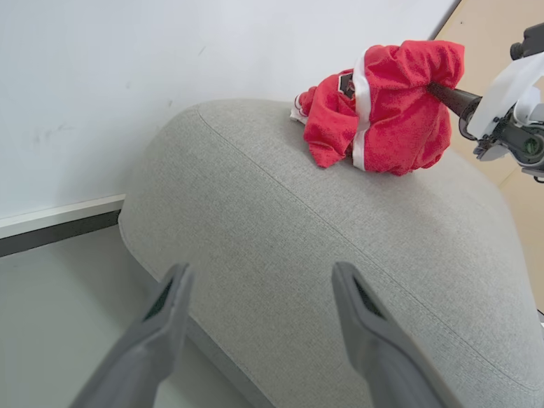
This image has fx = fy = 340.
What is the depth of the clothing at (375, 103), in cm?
37.8
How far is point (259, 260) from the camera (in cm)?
37.8
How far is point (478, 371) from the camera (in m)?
0.320
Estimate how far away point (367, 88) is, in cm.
39.2
